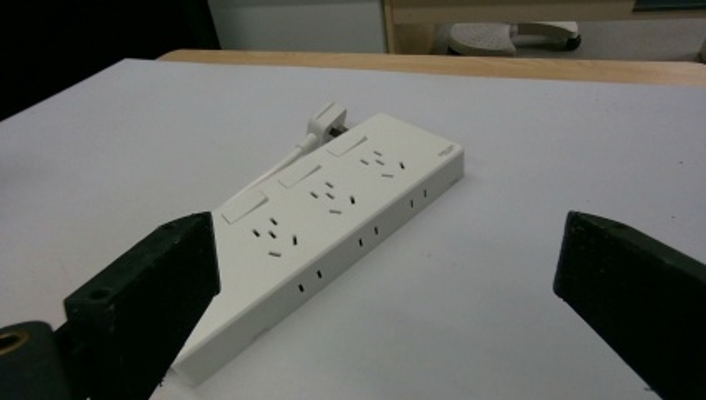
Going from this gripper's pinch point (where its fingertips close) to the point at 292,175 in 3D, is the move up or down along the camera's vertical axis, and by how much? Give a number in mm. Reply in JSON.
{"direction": "up", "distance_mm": 23}

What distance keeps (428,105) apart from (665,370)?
301 mm

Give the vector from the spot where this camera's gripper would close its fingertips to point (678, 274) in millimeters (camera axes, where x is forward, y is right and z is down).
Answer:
(-50, 48, 6)

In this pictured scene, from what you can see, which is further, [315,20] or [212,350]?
[315,20]

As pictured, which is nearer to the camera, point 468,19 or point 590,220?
point 590,220

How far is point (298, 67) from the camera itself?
1.527ft

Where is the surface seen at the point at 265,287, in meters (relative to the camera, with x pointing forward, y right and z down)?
(0.186, -0.045, 0.045)

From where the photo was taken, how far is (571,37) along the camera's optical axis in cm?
162.8

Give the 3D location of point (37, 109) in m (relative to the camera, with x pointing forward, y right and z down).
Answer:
(0.524, -0.459, -0.132)

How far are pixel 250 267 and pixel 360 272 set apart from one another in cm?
6.2

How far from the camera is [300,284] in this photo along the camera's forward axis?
0.195 meters

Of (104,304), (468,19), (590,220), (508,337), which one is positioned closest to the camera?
(104,304)

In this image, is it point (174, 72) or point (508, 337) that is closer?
point (508, 337)

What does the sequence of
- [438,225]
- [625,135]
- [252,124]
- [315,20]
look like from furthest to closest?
[315,20]
[252,124]
[625,135]
[438,225]

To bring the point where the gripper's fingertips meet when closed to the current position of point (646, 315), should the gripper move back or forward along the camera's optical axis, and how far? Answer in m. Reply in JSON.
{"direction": "back", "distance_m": 0.044}

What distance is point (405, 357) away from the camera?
17.2 centimetres

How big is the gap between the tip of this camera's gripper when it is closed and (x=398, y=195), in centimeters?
11.0

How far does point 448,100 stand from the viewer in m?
0.341

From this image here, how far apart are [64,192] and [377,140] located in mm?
300

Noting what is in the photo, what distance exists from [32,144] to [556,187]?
22.06 inches

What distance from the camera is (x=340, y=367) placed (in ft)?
0.569

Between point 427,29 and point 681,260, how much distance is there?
1907 millimetres

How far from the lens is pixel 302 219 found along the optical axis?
8.60 inches

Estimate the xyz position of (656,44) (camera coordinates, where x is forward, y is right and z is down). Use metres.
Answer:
(1.549, 1.311, -0.669)

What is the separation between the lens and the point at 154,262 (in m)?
0.069

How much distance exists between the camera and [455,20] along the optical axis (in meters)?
1.320

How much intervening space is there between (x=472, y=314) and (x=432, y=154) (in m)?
0.108
